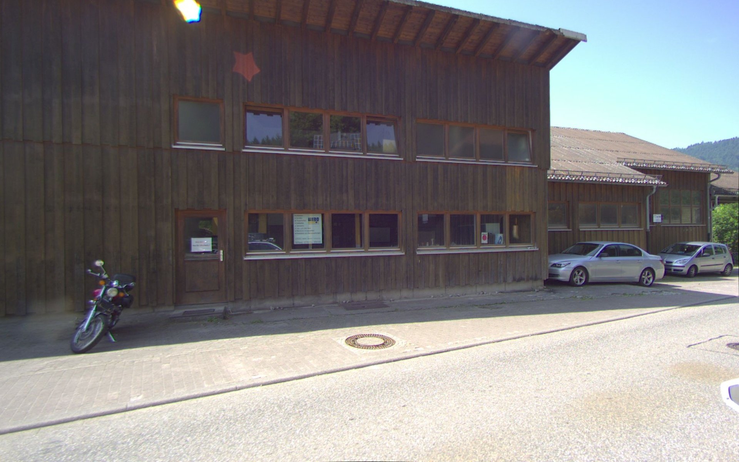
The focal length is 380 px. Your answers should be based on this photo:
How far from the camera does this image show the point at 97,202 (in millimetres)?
7730

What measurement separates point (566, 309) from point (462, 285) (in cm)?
298

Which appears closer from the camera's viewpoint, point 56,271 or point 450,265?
point 56,271

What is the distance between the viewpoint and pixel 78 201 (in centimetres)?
768

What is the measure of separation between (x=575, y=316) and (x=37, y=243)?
35.5 feet

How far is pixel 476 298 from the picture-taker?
968 centimetres

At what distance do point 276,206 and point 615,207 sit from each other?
14.5 m

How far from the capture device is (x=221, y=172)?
8.54 metres

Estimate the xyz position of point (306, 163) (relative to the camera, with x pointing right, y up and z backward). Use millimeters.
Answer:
(-1596, 1626, -9136)

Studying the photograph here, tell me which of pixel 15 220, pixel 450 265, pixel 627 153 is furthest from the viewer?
pixel 627 153

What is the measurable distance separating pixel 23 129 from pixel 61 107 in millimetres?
758

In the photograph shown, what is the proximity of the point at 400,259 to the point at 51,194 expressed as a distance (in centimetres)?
768

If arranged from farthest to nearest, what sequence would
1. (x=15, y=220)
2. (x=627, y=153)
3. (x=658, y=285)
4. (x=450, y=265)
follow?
(x=627, y=153)
(x=658, y=285)
(x=450, y=265)
(x=15, y=220)

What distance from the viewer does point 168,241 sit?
325 inches

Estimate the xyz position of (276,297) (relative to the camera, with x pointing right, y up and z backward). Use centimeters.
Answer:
(-230, -146, -909)

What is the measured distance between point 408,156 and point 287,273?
4.27m

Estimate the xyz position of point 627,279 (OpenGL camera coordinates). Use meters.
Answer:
(9.19, -1.60, -13.68)

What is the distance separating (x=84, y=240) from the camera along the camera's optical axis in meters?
7.74

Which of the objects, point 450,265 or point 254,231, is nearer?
point 254,231

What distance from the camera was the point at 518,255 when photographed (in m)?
11.3

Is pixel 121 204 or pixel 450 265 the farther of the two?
pixel 450 265

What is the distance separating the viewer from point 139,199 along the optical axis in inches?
317

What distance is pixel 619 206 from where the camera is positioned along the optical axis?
17417 millimetres
